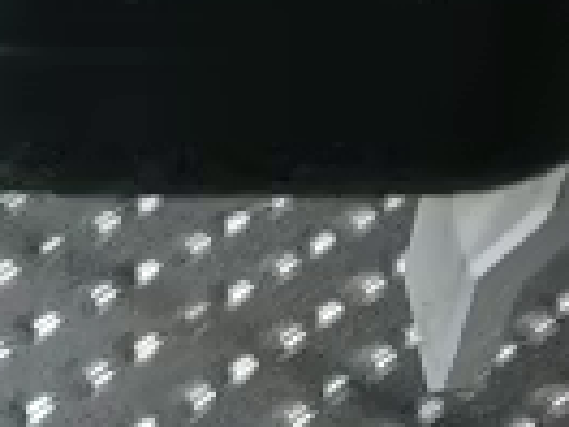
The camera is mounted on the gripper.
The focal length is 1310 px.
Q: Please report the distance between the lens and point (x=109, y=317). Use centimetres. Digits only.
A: 25.0
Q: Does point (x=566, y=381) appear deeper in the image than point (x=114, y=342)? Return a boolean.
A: True
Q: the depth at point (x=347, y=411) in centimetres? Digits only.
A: 25.7
